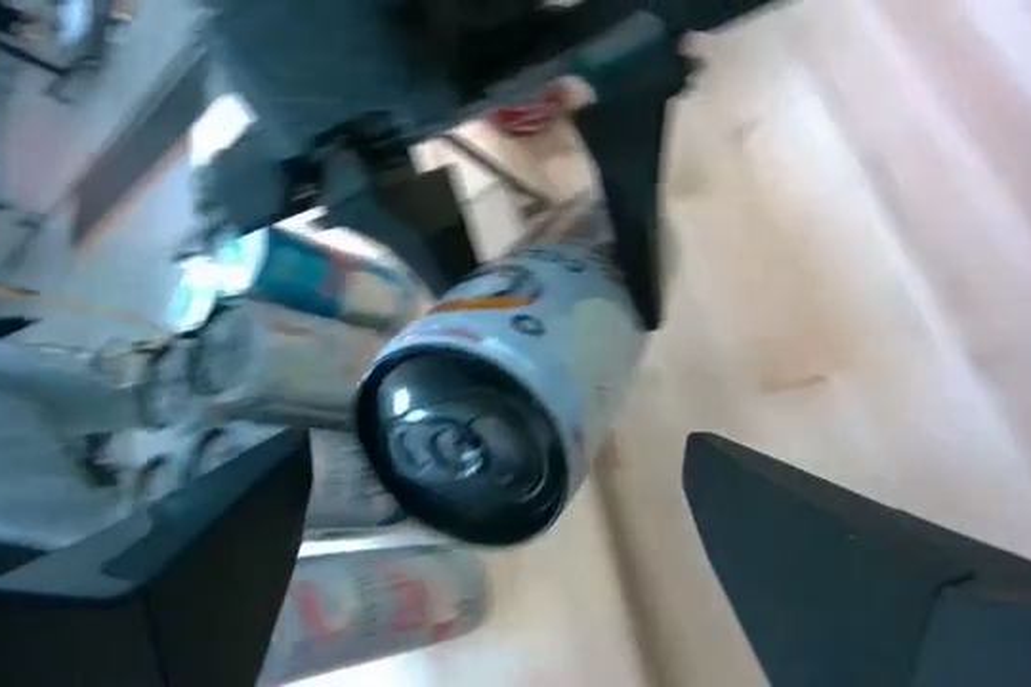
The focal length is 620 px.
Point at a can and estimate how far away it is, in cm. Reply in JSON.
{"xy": [495, 384], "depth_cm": 13.4}
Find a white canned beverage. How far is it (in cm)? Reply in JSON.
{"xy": [281, 359], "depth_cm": 33.2}
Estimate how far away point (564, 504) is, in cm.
13.7
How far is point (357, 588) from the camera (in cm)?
30.3
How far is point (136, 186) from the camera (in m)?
3.049
